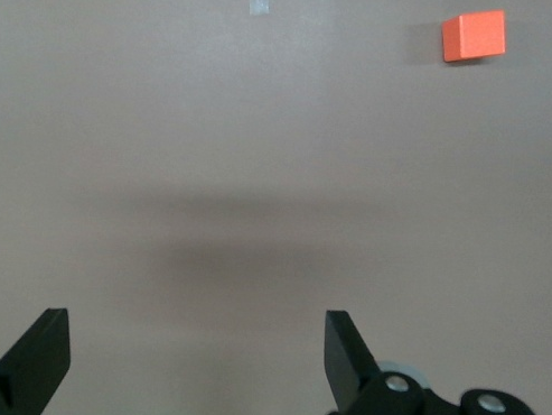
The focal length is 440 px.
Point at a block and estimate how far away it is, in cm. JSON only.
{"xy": [475, 35], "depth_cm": 48.7}
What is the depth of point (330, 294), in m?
0.587
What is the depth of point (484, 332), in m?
0.579
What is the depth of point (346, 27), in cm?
54.2
